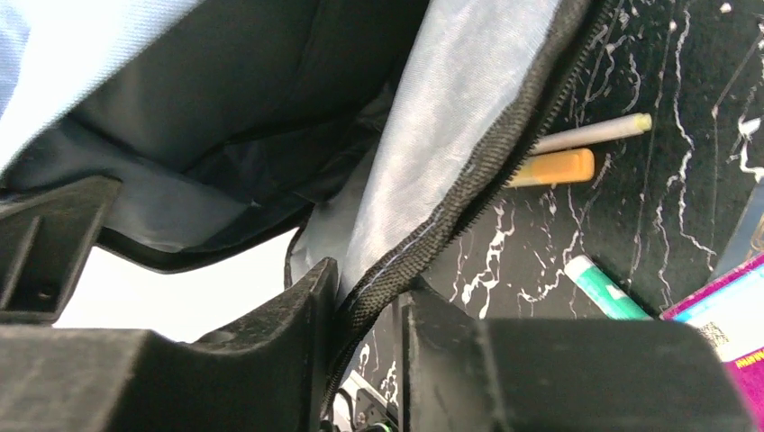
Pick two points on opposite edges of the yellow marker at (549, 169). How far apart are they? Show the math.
Real size ~ 2.4 cm
Endpoints: (548, 154), (551, 184)
Size in pixels = sqrt((551 - 548)**2 + (184 - 154)**2) = 30 px
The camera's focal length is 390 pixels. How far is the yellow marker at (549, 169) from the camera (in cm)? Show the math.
Distance from the camera = focal length * real size / size in pixels = 390 * 2.4 / 30 = 31.2 cm
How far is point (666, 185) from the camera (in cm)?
25.4
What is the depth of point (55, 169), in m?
0.17
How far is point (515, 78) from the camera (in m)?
0.10
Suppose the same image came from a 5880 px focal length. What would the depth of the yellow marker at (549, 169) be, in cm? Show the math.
Distance from the camera = focal length * real size / size in pixels = 5880 * 2.4 / 30 = 470.4 cm
